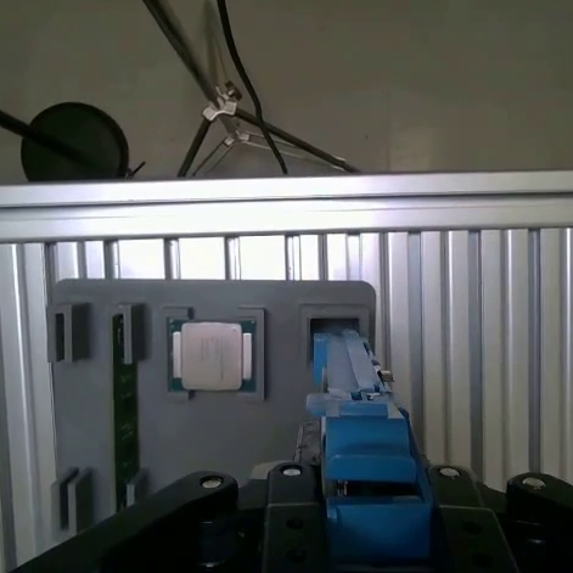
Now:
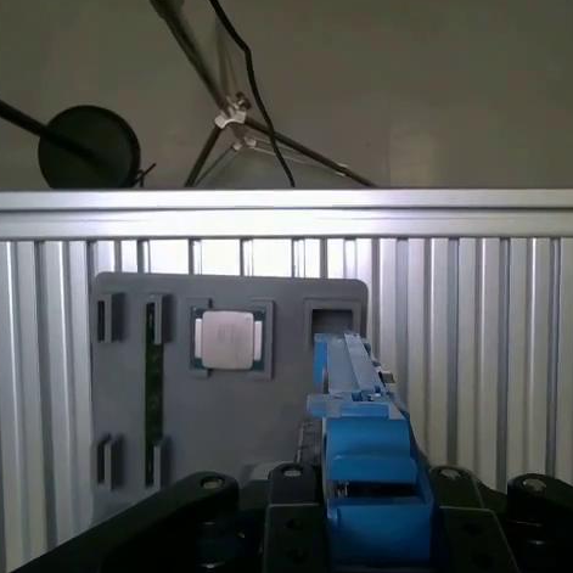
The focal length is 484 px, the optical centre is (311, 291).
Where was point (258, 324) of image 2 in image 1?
[247, 336]
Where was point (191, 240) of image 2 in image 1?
[167, 239]
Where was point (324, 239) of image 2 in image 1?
[322, 234]
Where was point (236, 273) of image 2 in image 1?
[221, 277]
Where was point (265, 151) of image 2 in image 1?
[259, 145]
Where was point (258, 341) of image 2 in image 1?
[248, 357]
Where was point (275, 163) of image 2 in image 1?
[270, 158]
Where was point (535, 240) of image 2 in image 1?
[569, 231]
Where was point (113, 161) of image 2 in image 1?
[100, 160]
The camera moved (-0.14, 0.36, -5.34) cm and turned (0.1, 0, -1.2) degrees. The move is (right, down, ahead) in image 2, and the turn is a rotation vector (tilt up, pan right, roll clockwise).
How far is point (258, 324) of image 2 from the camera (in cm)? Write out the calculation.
Same point in image 1: (247, 336)
Lens distortion: small
Without the rotation = (247, 336) rotated by (-0.1, 0, 1.2) degrees = (246, 336)
Parallax in x = 246 - 258 = -12 px
Pixels from centre = 246 - 311 = -65 px
Depth = (focal length · move right - pixels from centre · move ahead) / parallax = (484 · (-0.14) - (-65) · (-5.34)) / (-12) = (-67.76 - 347.1) / (-12) = -414.86 / (-12) = 34.6 cm
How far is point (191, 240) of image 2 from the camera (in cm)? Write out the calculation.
Same point in image 1: (167, 239)
Lens distortion: small
Without the rotation = (167, 239) rotated by (-0.1, 0, 1.2) degrees = (168, 237)
Parallax in x = 168 - 191 = -23 px
Pixels from centre = 168 - 311 = -143 px
Depth = (focal length · move right - pixels from centre · move ahead) / parallax = (484 · (-0.14) - (-143) · (-5.34)) / (-23) = (-67.76 - 763.62) / (-23) = -831.38 / (-23) = 36.1 cm
